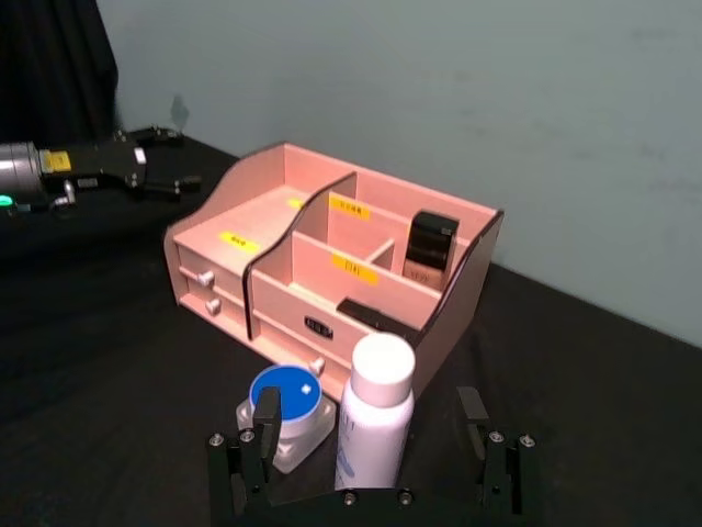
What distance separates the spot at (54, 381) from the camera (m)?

0.385m

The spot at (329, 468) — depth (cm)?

33.8cm

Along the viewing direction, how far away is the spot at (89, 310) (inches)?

18.3in

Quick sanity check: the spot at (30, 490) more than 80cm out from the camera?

No

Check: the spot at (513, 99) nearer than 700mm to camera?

Yes

